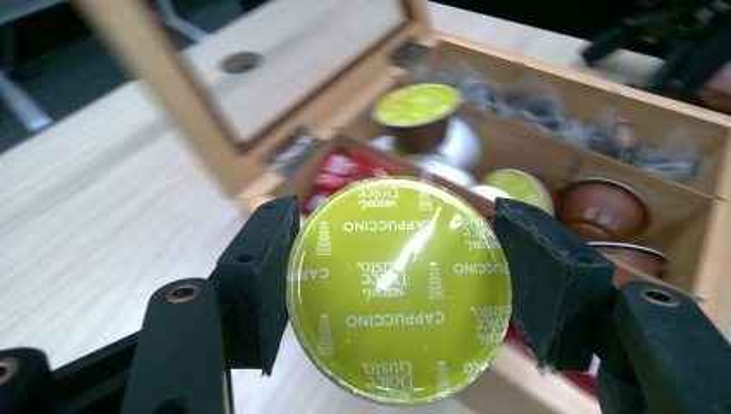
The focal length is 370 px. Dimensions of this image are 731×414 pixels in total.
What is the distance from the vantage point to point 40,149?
0.37 meters

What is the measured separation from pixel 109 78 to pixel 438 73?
1602mm

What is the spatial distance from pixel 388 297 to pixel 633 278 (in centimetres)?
15.9

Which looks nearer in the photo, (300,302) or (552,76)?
(300,302)

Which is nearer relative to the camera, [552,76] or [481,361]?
[481,361]

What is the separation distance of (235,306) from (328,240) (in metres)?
0.02

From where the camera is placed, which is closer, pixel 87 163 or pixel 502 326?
pixel 502 326

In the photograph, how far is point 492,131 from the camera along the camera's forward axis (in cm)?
25.6

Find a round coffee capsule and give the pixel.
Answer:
[399, 288]

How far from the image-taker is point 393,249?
0.08m

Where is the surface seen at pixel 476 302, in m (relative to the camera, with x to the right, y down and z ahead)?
(0.023, 0.020, 0.075)

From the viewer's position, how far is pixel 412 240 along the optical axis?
3.11 inches

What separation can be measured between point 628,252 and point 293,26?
457 millimetres

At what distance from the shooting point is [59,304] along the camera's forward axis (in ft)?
0.85

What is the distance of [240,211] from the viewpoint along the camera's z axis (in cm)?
30.3

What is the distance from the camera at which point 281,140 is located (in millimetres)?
231

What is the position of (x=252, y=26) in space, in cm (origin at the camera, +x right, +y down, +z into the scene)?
(-15.1, -24.3, 50.4)

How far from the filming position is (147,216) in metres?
0.30
